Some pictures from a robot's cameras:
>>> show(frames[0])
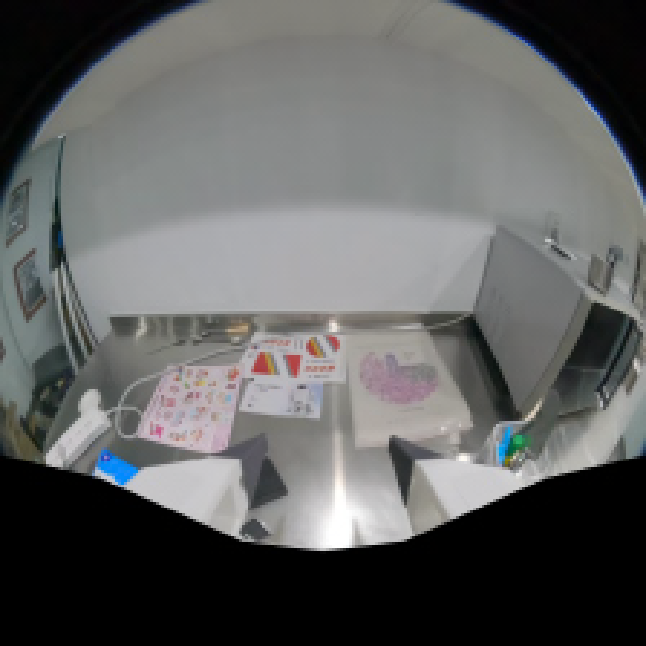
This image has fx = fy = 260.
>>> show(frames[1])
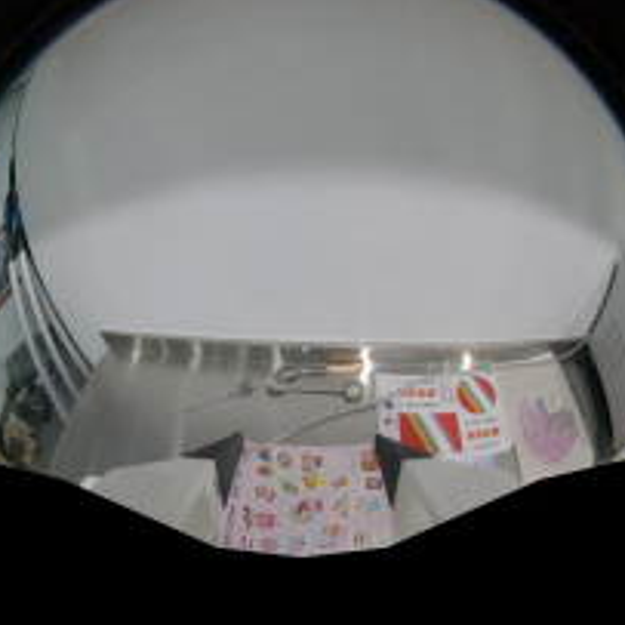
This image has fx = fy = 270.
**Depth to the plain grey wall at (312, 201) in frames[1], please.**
11.7 inches

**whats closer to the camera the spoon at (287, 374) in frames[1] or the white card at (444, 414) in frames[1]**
the white card

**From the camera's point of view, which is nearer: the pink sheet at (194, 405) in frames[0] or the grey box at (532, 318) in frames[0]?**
the grey box

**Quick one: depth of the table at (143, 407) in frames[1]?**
14.7 inches

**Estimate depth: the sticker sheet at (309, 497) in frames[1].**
10.8 inches

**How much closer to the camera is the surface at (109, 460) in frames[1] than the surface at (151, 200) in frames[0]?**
6.5 inches

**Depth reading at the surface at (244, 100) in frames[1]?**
8.6 inches

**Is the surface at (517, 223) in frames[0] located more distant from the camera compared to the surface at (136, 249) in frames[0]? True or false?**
false

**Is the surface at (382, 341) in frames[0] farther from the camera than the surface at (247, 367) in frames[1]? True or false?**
true

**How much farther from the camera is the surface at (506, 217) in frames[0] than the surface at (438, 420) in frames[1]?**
4.1 inches

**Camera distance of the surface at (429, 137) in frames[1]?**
9.0 inches

